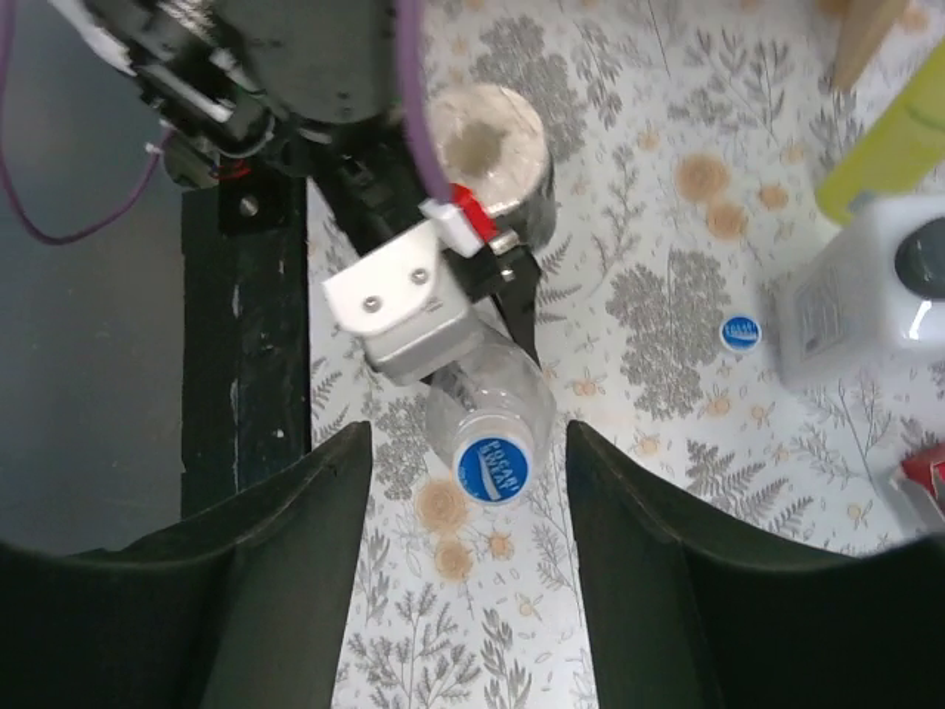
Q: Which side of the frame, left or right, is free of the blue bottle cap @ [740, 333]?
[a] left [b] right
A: a
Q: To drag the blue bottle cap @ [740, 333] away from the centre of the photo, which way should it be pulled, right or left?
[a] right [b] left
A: a
